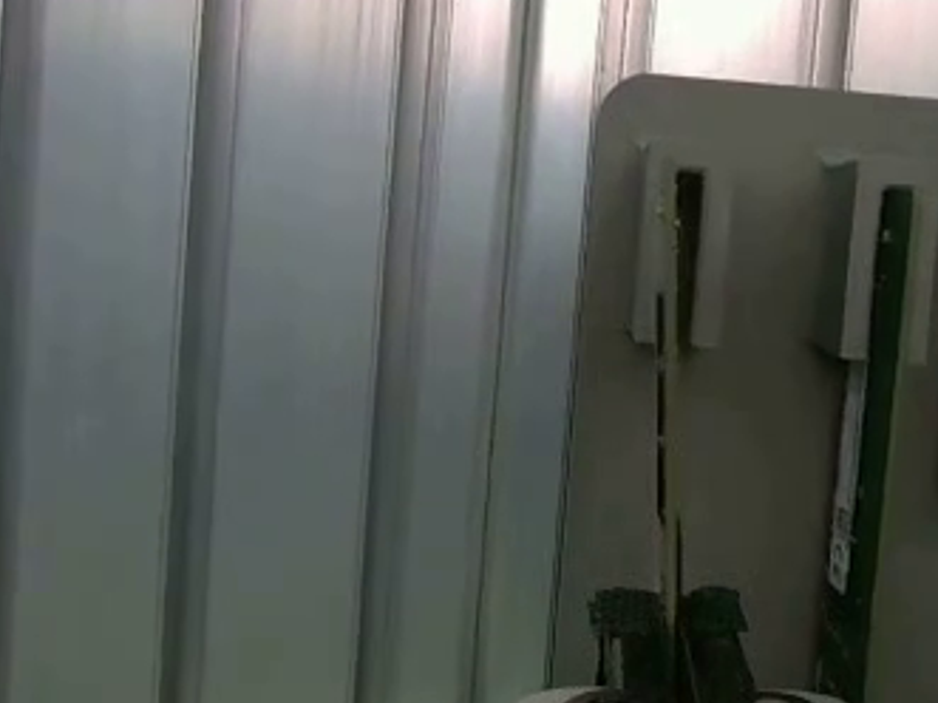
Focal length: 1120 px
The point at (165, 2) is 0.0 centimeters above the table.
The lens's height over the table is 22.2 centimeters.
